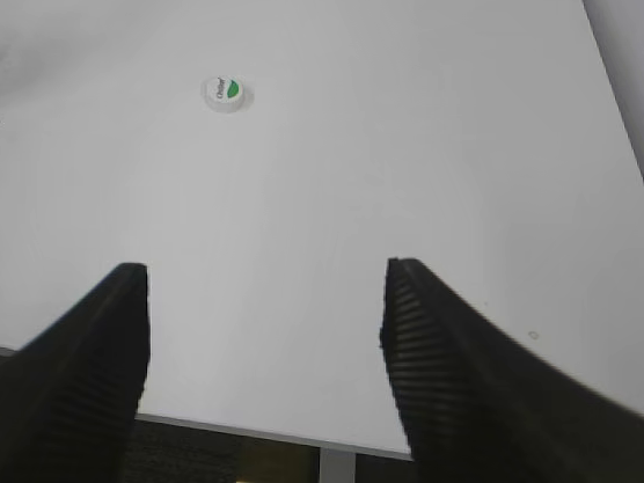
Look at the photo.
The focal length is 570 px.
- If the camera pans right, will the white cap near (222, 92) drift toward the middle of the frame?
Options: yes | no
- no
- If this picture were projected onto a translucent screen, which side would the white cap near (222, 92) be on for someone watching from behind it: left or right?
Options: left | right
- right
